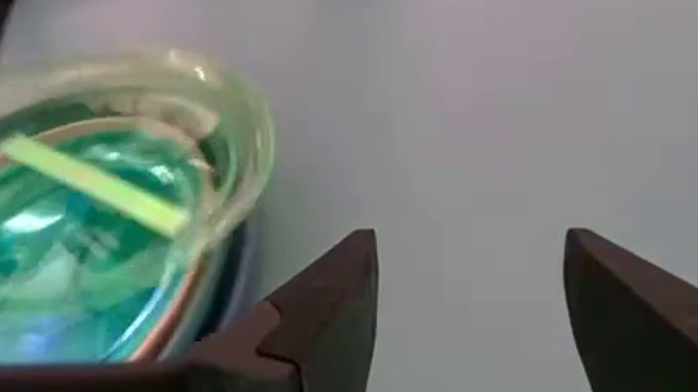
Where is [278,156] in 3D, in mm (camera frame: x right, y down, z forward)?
(-40, -23, 321)

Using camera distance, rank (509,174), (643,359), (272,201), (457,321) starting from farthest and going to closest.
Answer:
(272,201), (509,174), (457,321), (643,359)

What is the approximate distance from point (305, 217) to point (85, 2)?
0.382 m

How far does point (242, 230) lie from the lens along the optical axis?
0.888 ft

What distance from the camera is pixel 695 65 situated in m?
0.266

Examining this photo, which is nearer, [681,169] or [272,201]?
[681,169]

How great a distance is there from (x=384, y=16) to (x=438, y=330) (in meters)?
0.236

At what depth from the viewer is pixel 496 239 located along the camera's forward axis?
0.796 feet

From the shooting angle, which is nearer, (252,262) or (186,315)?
(186,315)

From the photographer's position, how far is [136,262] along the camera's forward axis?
26.3 centimetres

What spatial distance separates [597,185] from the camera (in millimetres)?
242

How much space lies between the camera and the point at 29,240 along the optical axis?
29.7cm

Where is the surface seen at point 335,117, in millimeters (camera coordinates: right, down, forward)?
(-7, -47, 327)

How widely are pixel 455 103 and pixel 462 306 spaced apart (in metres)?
0.124

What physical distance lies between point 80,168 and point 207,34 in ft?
0.613

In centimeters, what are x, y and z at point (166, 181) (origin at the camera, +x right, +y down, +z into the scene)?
(-9.0, -0.7, 28.6)

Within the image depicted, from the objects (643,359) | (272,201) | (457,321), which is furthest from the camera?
(272,201)

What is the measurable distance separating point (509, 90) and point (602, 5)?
3.57 inches

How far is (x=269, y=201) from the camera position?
0.301m

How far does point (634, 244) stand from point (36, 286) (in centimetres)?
27.3

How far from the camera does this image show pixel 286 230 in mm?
284

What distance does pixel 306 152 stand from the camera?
31.5cm
